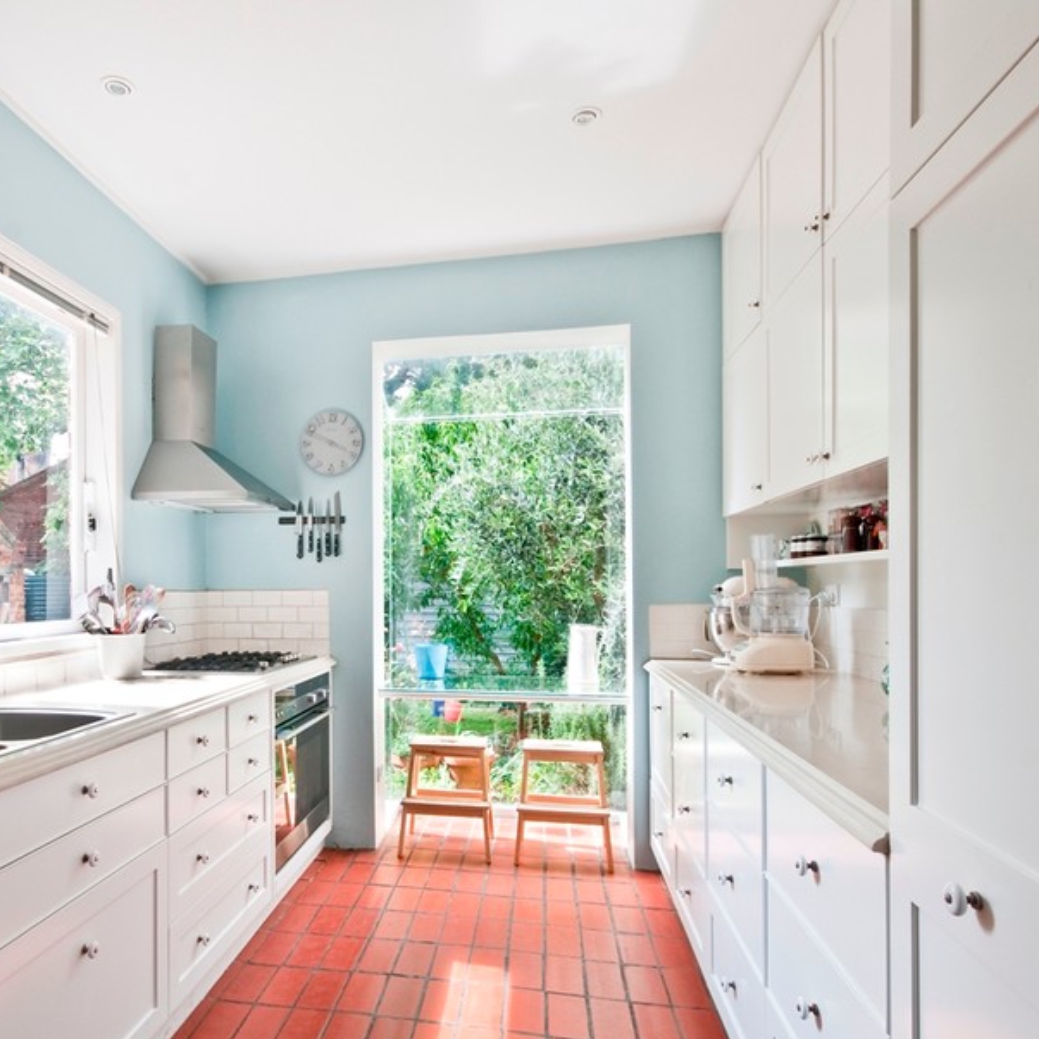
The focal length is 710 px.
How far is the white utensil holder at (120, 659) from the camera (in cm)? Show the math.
Edges: (94, 636), (146, 636)
True size ≈ 18.8 cm
Size in the image = 146 − 94 = 52 px
Distance from the camera = focal length × true size / size in the image = 710 × 18.8 / 52 = 256.7 cm
